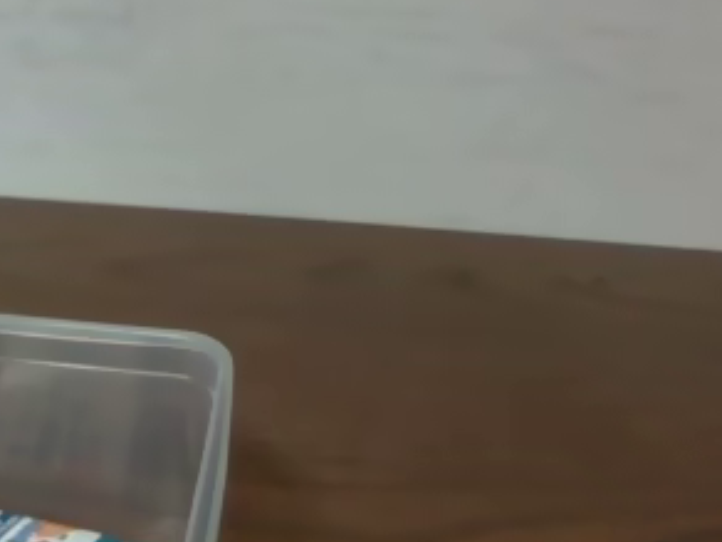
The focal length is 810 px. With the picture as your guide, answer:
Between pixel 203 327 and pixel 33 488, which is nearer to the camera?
pixel 33 488

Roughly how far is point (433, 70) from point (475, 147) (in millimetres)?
62

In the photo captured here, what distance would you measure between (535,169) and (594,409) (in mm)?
211

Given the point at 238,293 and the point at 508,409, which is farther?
the point at 238,293

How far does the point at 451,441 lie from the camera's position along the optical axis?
0.40m

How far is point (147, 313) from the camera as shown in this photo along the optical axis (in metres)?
0.46

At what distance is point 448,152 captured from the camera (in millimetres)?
584

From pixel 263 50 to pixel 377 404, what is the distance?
26.1 cm

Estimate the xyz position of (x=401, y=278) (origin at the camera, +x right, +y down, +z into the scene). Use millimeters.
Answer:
(25, 6, 542)

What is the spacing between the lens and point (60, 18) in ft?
1.72

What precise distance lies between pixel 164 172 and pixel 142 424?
324 millimetres

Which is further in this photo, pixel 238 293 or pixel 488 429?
pixel 238 293

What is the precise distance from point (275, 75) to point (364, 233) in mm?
131

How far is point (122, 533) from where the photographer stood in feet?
1.02

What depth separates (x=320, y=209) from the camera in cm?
59.4

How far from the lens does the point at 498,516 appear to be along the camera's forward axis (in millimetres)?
357

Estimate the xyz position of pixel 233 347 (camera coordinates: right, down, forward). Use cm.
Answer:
(-7.2, 4.3, 44.5)

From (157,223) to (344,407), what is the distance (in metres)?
0.23

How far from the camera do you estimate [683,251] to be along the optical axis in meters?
0.63

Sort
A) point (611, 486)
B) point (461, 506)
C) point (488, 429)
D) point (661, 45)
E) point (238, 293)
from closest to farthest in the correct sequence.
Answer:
point (461, 506) < point (611, 486) < point (488, 429) < point (238, 293) < point (661, 45)

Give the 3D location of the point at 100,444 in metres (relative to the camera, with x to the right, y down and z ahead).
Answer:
(-0.098, 0.065, 0.289)

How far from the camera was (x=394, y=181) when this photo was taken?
589 mm

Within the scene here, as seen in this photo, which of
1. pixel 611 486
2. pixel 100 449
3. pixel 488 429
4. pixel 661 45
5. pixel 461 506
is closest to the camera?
pixel 100 449
